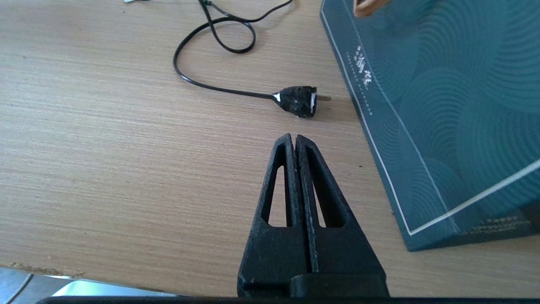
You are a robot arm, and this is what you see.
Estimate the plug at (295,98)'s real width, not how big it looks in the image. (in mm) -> about 32 mm
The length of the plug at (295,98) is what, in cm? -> about 4.7 cm
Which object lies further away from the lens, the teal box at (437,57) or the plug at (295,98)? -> the plug
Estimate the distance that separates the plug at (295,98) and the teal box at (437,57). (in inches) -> about 5.8 in
